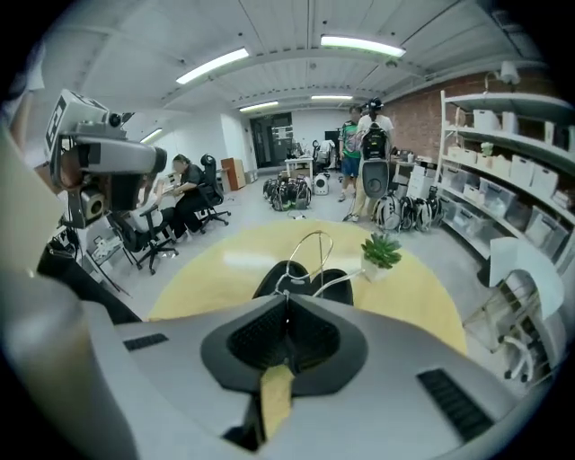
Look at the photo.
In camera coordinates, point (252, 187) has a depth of 155 in.
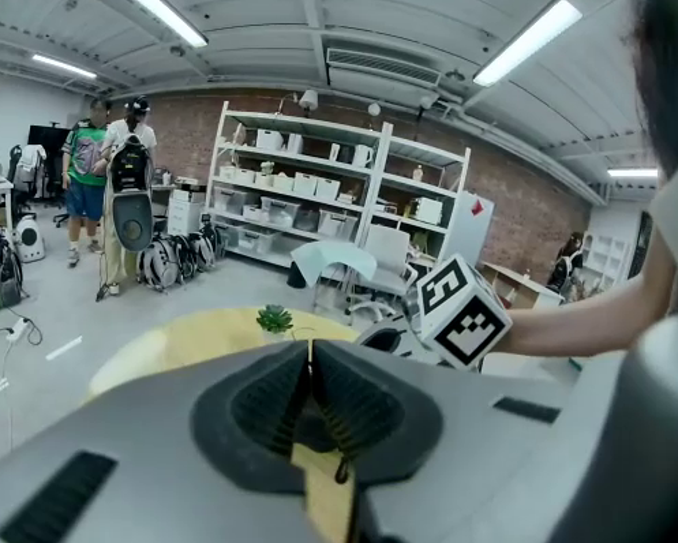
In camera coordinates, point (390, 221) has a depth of 98 in.
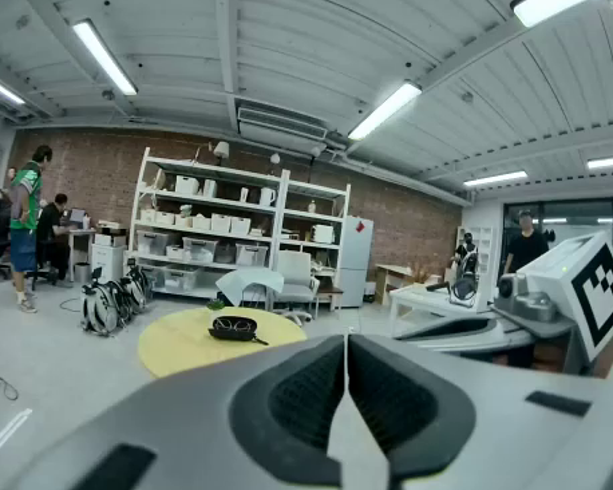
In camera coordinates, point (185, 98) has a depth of 95 in.
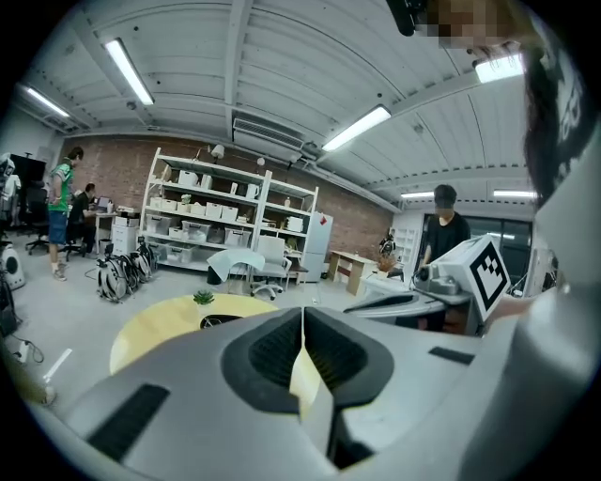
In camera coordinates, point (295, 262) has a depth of 111 in.
